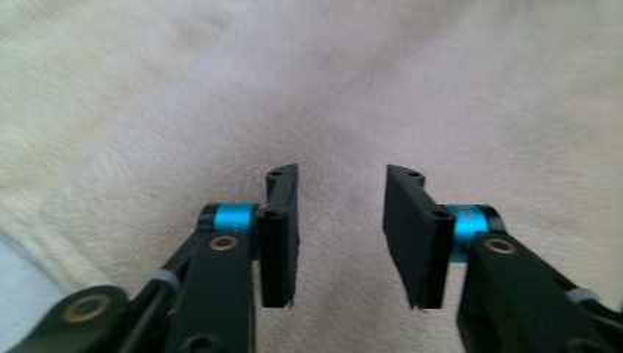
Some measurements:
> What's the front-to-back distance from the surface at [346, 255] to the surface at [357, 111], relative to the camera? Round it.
0.04 meters
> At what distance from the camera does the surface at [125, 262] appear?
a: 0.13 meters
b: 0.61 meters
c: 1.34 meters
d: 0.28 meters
a
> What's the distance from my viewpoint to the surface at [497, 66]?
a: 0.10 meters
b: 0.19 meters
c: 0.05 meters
b
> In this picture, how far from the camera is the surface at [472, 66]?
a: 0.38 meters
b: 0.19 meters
b
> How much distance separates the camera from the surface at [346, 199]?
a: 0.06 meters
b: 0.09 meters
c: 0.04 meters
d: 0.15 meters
d
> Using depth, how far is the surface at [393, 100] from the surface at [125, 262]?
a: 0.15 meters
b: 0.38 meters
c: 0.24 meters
a
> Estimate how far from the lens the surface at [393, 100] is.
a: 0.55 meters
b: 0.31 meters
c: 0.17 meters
c
